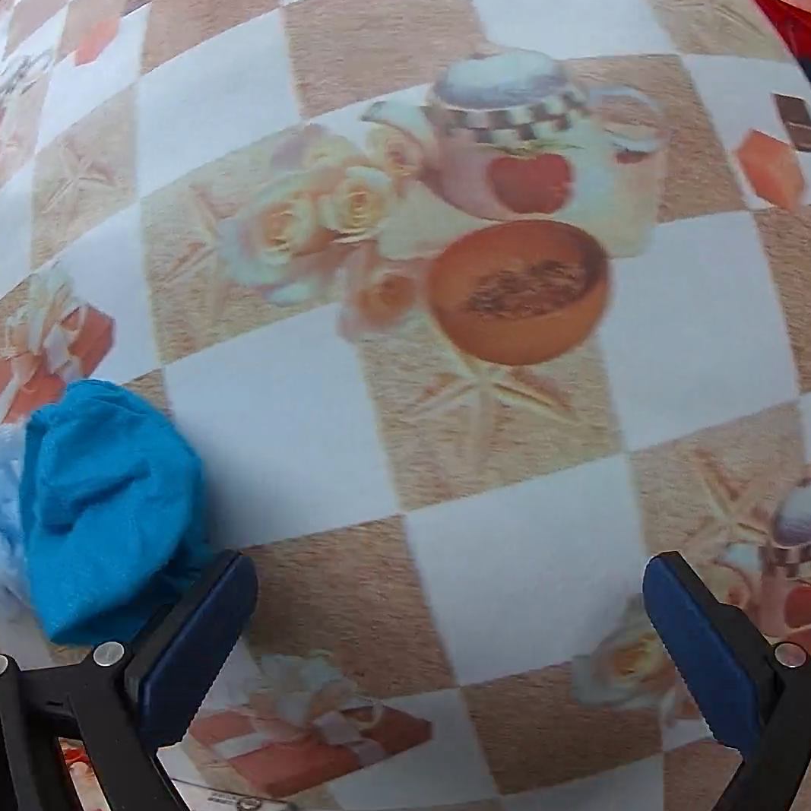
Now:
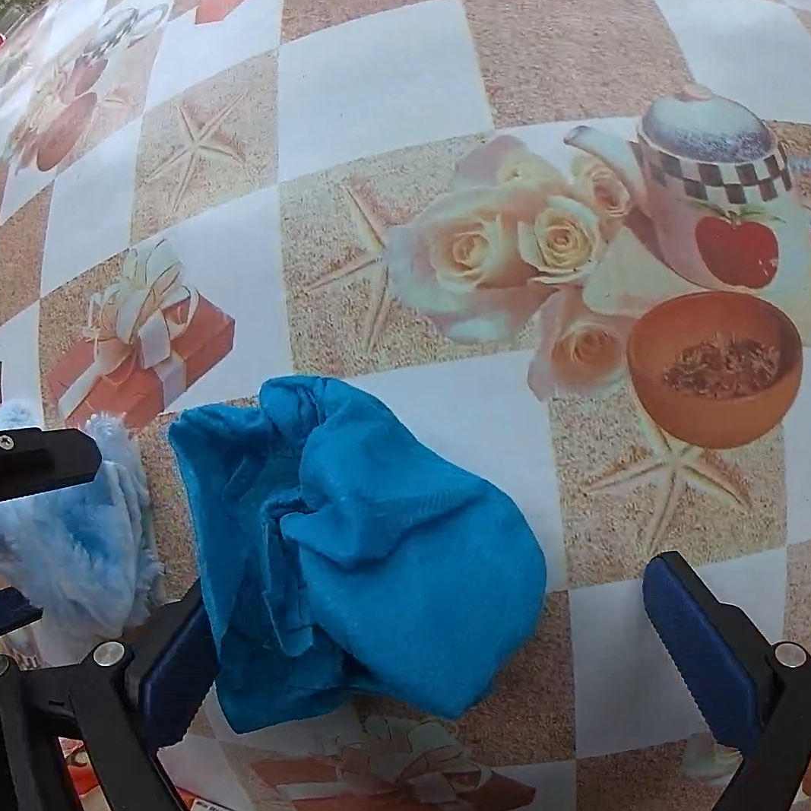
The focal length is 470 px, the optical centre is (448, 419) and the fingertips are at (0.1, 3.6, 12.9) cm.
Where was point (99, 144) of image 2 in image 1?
[3, 186]
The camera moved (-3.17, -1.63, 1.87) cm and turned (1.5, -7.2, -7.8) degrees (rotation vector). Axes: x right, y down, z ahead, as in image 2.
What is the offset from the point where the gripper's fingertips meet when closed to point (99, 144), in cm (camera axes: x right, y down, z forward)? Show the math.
Same point in image 1: (3, 186)
Lens distortion: too large to triangulate
Estimated depth ~ 16.0 cm
Right of the camera ~ -18.0 cm
Down from the camera ~ -14.2 cm
From the fingertips = (right, down, depth) - fingertips = (-18.0, -14.2, 16.0) - (0.1, 3.6, 12.9) = (-18.1, -17.8, 3.1) cm
If I closed now, would that point be between the fingertips? no
